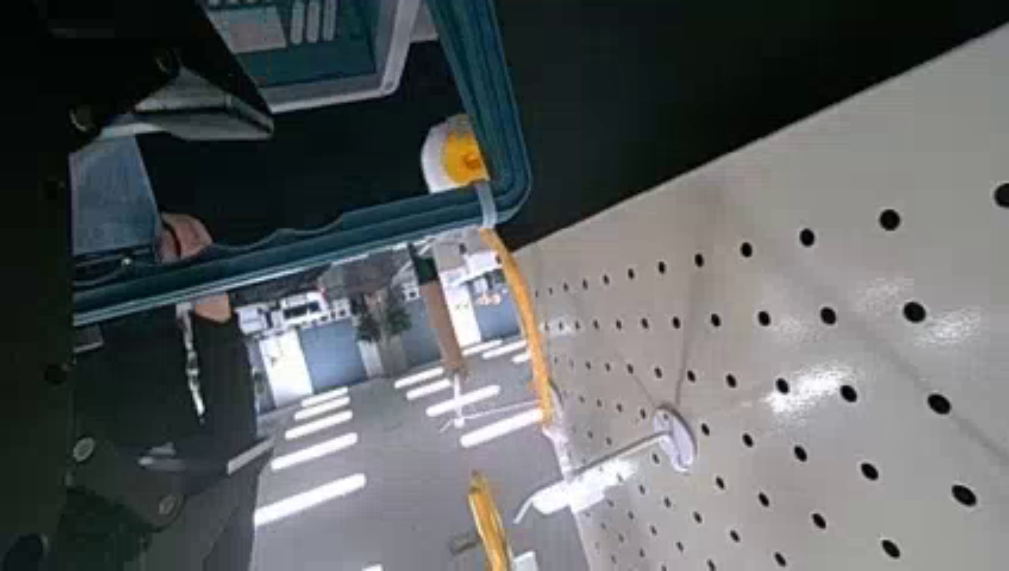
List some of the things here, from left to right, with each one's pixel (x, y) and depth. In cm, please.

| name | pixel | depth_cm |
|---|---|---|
| teal plastic basket | [467, 29] | 16.7 |
| white pegboard | [824, 300] | 18.1 |

